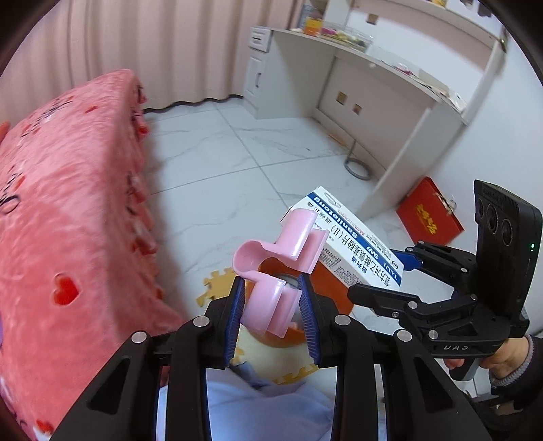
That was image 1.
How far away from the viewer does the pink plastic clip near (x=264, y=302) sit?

roughly 3.9 in

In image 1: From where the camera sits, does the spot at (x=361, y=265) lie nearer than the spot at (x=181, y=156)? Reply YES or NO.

YES

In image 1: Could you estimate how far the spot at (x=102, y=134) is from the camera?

roughly 13.4 in

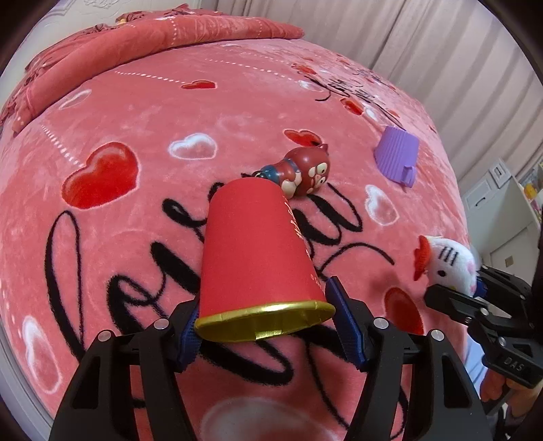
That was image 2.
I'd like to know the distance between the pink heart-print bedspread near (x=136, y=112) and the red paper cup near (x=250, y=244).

roughly 10.5 in

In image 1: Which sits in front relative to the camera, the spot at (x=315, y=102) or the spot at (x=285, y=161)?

the spot at (x=285, y=161)

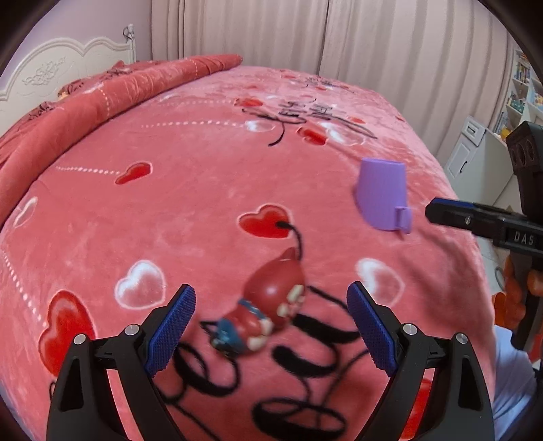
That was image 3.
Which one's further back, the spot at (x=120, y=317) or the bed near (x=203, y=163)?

the bed near (x=203, y=163)

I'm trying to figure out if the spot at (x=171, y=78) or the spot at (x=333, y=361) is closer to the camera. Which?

the spot at (x=333, y=361)

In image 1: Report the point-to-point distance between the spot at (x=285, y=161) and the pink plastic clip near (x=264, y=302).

roughly 45.1 in

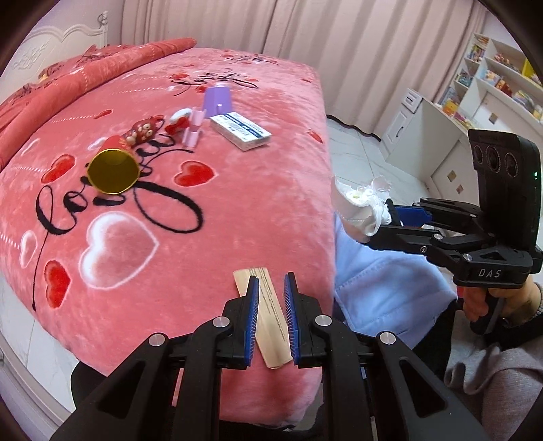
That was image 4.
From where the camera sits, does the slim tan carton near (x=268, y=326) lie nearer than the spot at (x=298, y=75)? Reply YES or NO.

YES

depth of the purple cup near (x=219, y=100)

roughly 14.1 in

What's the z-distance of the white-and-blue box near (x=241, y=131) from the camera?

roughly 12.3 in

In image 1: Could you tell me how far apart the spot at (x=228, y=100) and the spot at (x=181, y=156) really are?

roughly 33.7 in

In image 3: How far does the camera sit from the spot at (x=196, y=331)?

roughly 5.1 in

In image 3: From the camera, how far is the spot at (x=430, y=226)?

roughly 8.4 in

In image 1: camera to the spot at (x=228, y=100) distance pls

roughly 59.5 in

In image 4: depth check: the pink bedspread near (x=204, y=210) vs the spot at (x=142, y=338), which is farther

the pink bedspread near (x=204, y=210)

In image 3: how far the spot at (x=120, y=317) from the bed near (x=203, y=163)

roughly 8.4 in

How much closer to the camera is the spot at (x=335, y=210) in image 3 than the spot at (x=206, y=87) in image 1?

43.9 in

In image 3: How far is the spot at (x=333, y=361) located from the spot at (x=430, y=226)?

roughly 8.4 in

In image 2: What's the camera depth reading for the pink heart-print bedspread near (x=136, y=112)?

roughly 8.0 in

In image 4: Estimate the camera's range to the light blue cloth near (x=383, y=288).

roughly 8.8 in

